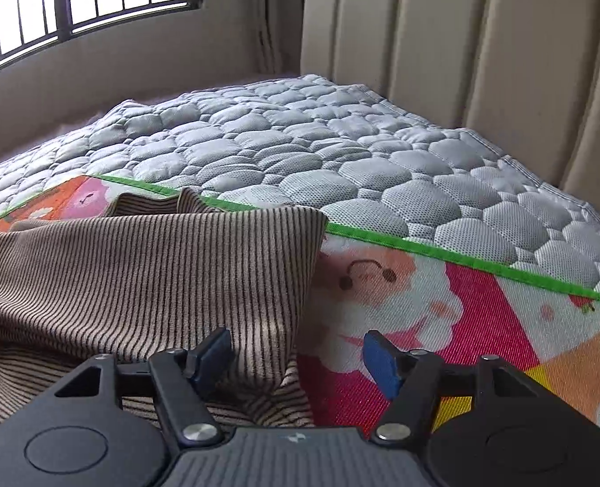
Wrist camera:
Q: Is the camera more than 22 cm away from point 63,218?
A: Yep.
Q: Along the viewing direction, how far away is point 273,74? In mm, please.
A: 1400
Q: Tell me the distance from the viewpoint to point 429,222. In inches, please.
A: 11.0
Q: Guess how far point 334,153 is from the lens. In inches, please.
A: 15.1
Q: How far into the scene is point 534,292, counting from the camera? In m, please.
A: 0.194
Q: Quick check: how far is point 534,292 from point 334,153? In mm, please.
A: 270
